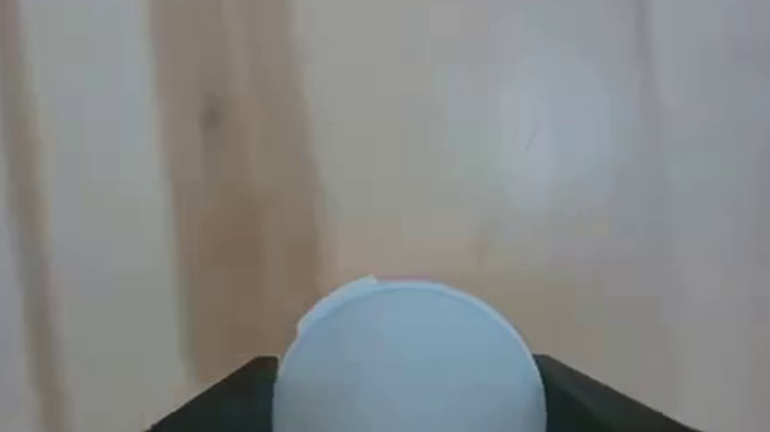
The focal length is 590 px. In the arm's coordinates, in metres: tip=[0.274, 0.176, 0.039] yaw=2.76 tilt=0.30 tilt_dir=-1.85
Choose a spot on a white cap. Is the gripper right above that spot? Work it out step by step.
White cap: pixel (409, 392)
Where the gripper would land: (400, 376)
Gap right in the image ≈ 0.001 m
Gap up in the image ≈ 0.001 m
Image right, in the arm's axes = (cos(yaw), sin(yaw)) = (cos(2.76), sin(2.76)) = (-0.928, 0.372)
Image up, in the arm's axes = (-sin(yaw), cos(yaw)) = (-0.372, -0.928)
Move = gap right · image right + gap up · image up = 0.001 · (-0.928, 0.372) + 0.001 · (-0.372, -0.928) = (-0.001, -0.001) m
Target = tip + move = (0.274, 0.176) + (-0.001, -0.001) = (0.273, 0.175) m
Distance to move = √((-0.001)² + (-0.001)²) = 0.001 m
Lined up (within 0.02 m)? 0.001 < 0.02, so yes
